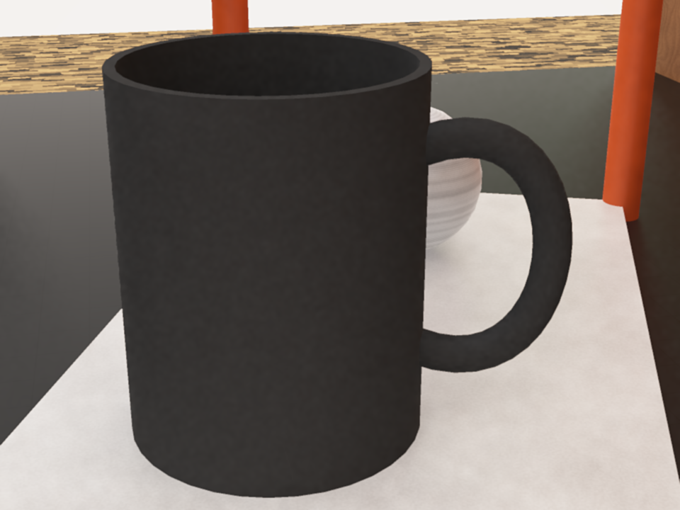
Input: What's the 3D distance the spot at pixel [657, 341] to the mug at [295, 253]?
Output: ~6.6 inches
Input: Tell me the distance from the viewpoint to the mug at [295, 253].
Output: ~9.3 inches
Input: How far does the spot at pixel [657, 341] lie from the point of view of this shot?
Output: ~13.9 inches
